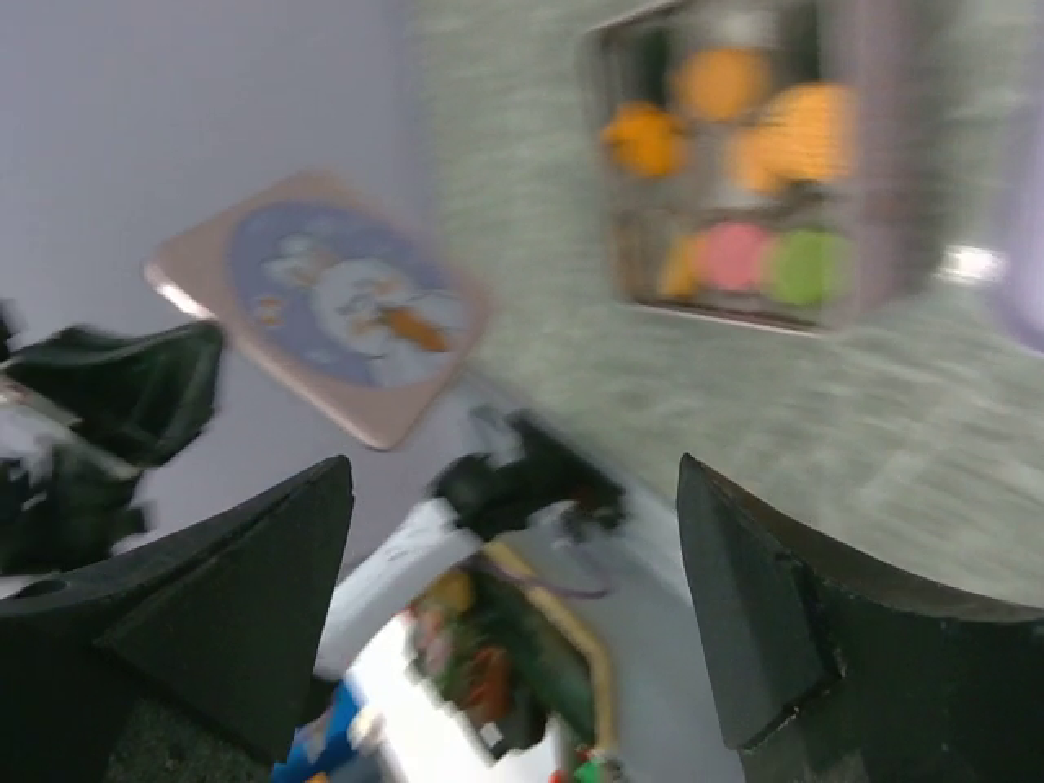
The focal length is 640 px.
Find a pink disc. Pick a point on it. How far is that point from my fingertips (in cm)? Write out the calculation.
Where the fingertips would meet: pixel (510, 467), depth ≈ 14.9 cm
Pink disc: pixel (734, 253), depth ≈ 40.2 cm
Forward = object depth - fingertip depth = 40.2 - 14.9 = 25.3 cm
Right of the fingertips ≈ 13.2 cm
Down from the fingertips ≈ -10.3 cm
Straight-line distance = √(forward² + right² + down²) = √(25.3² + 13.2² + (-10.3)²) = 30.3 cm
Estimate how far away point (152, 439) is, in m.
0.38
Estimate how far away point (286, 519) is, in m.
0.11
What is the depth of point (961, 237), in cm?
31.7
